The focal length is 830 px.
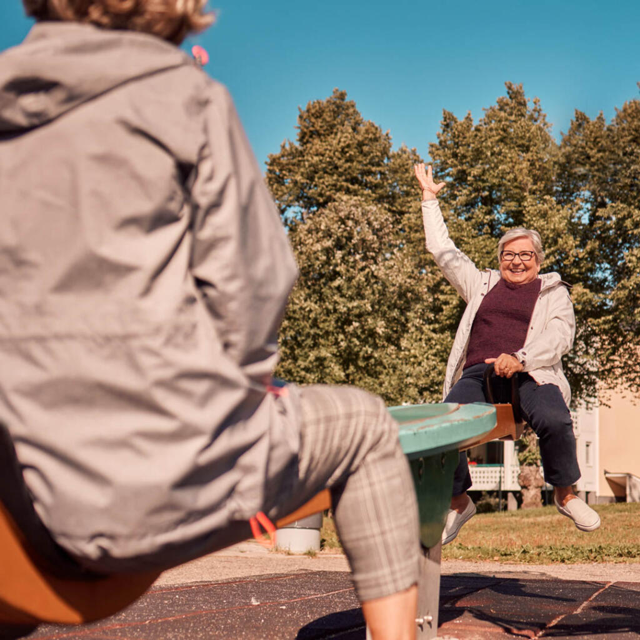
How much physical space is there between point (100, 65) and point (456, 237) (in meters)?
21.6

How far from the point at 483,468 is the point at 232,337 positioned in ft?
115

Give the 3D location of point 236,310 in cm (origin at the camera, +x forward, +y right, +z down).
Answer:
(141, -14, -2)

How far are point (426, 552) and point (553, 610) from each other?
154 centimetres

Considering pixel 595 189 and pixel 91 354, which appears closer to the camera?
pixel 91 354

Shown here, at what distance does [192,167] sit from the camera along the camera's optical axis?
55.5 inches

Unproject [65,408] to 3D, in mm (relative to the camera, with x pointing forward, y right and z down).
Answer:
(1315, -404, 140)

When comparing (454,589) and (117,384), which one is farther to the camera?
(454,589)

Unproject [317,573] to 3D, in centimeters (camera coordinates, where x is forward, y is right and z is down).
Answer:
(602, -2, 184)

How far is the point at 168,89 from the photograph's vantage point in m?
1.42

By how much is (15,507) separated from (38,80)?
705 millimetres

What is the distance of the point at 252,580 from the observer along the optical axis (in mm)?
5434

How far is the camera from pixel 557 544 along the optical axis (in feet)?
36.9

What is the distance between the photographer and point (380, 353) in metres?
22.7

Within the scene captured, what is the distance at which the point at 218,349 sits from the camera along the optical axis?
138cm

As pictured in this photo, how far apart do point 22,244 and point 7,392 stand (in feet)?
0.79

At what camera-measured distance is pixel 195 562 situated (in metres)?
9.03

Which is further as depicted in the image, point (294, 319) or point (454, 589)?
point (294, 319)

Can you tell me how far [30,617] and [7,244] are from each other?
2.12 feet

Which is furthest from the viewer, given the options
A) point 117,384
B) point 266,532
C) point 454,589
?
point 454,589

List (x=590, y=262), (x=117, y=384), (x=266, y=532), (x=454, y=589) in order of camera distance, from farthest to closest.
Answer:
(x=590, y=262) > (x=454, y=589) > (x=266, y=532) > (x=117, y=384)

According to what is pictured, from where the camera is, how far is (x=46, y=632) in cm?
338

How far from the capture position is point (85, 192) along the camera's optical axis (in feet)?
4.37
